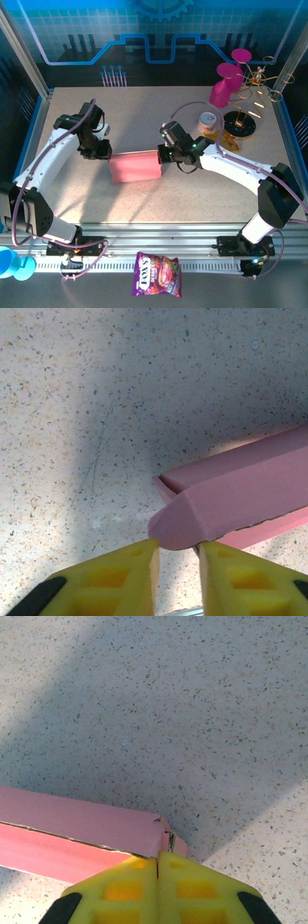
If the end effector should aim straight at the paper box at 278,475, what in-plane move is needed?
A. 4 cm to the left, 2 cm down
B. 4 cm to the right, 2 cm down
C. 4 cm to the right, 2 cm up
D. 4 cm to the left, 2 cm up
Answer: C.
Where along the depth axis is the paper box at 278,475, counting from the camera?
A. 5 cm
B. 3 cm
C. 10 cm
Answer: C.
